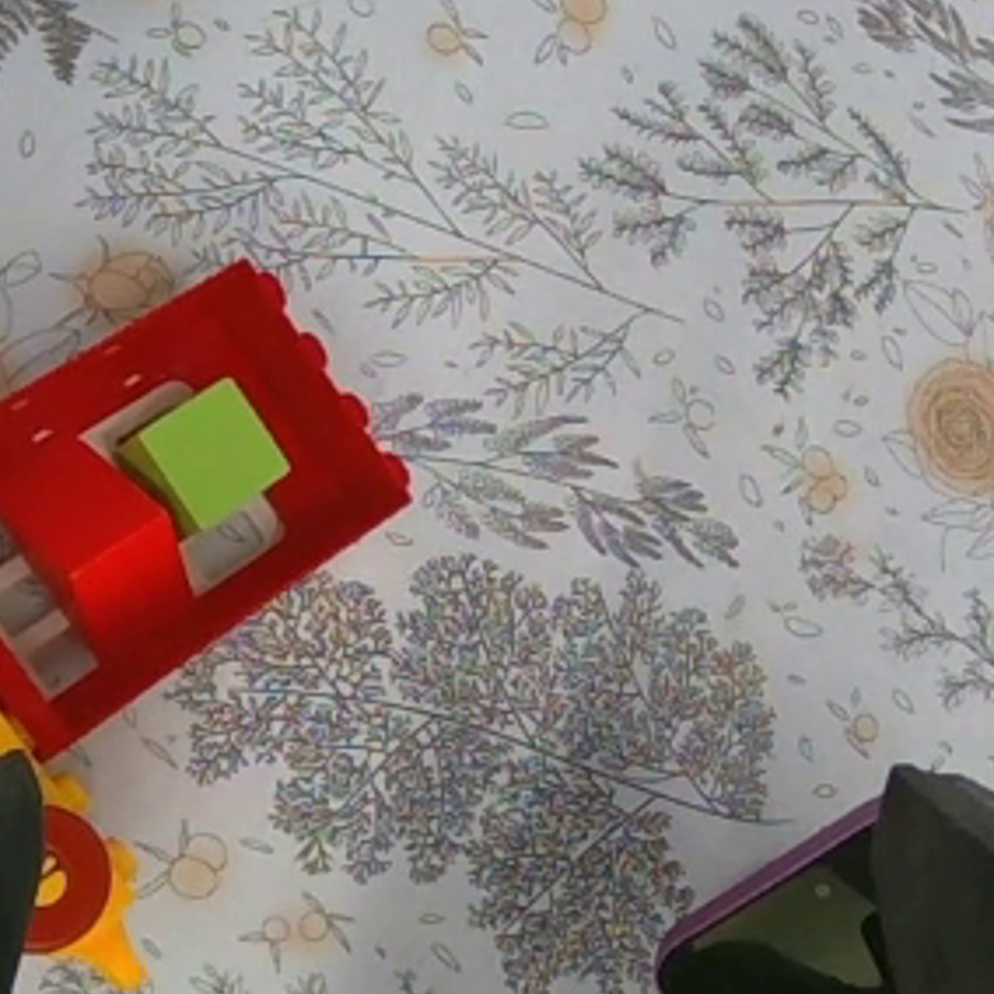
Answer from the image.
Prompt: If this photo were rotated a quarter turn anticlockwise, which part would the green block at pixel [204, 456] end up in, bottom or top?
Response: Bottom.

Prompt: Plotting raw top-origin pixel (x, y) centers on a standard y-up chart, which point sits nearer the chart's bottom, the phone or the green block at pixel [204, 456]?
Response: The green block.

Prompt: To slide the phone toward the green block at pixel [204, 456], which way do I push it, right or left, from the camera's view?
Response: Left.

Prompt: A caption banner slides in from one edge of the photo. From which edge, bottom or top, must it come to cover the phone before the green block at pixel [204, 456]?
Response: Bottom.

